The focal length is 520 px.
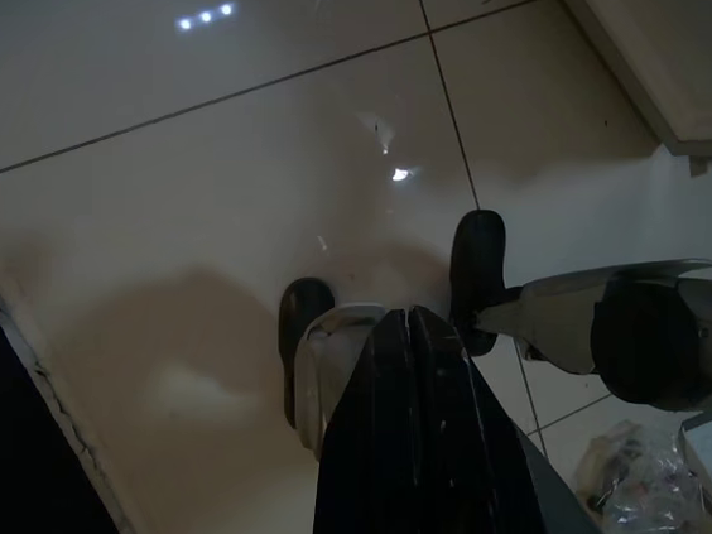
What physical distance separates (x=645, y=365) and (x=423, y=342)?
29.0 centimetres

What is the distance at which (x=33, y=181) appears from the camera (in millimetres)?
532

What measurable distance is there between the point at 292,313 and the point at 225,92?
0.251 m

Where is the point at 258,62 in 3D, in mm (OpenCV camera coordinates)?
(-104, -219, 559)

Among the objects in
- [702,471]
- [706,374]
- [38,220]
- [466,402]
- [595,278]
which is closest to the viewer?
[466,402]

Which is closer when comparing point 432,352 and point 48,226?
point 432,352

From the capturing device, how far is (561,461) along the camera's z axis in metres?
0.678

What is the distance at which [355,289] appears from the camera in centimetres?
61.7

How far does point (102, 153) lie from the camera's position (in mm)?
543

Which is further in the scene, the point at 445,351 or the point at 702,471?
the point at 702,471

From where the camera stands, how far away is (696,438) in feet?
2.329

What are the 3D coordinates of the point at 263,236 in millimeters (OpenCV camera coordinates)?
(-104, -34, 587)

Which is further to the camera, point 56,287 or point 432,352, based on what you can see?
point 56,287

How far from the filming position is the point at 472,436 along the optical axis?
0.068m

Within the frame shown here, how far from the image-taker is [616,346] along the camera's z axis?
0.337 meters

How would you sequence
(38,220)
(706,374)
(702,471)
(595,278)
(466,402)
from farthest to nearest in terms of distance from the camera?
1. (702,471)
2. (38,220)
3. (595,278)
4. (706,374)
5. (466,402)

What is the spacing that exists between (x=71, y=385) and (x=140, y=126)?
0.287 metres

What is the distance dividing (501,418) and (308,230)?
0.532 meters

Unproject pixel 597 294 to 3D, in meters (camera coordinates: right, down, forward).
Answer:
(0.173, 0.020, 0.359)

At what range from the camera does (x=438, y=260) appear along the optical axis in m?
0.634

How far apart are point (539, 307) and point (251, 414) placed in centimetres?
36.2

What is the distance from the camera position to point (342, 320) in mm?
350

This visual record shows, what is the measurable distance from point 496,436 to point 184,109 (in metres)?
0.558
